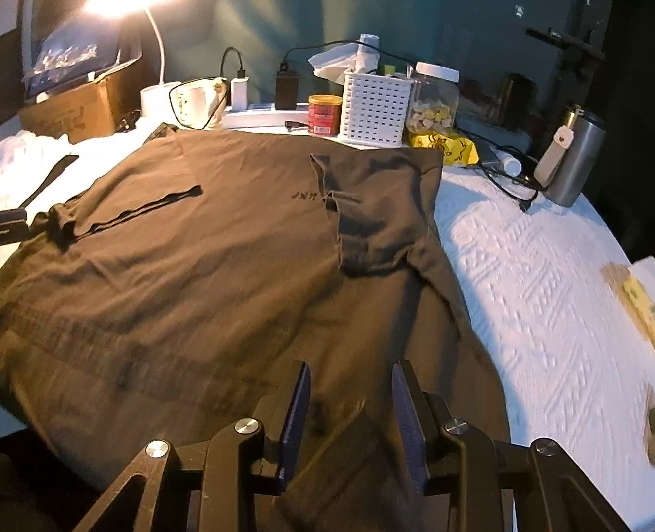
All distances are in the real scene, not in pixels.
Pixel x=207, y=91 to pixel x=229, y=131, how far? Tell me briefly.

~4.9 inches

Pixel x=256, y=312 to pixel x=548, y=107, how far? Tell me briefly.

~25.1 inches

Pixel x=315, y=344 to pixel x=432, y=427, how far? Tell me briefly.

~4.8 inches

